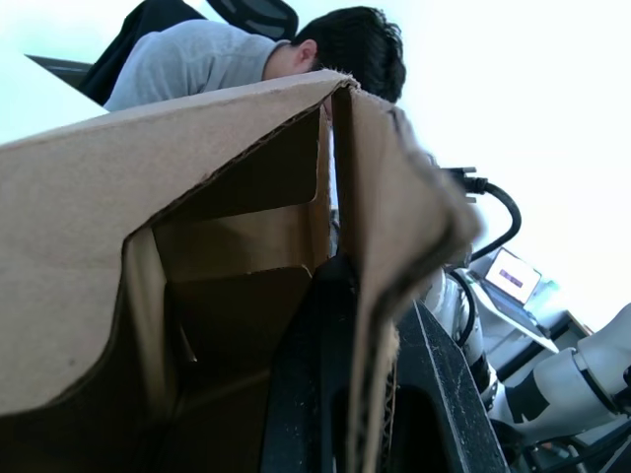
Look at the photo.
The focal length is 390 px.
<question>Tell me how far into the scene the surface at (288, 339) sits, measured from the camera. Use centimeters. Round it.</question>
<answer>7 centimeters</answer>
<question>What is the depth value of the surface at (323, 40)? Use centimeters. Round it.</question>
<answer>82 centimeters</answer>
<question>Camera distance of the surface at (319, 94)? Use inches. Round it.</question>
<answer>2 inches</answer>
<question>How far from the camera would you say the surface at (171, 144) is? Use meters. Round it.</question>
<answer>0.06 meters</answer>
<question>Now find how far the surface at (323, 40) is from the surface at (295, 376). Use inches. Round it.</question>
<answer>34 inches</answer>
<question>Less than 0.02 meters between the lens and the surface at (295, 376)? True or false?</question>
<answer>False</answer>
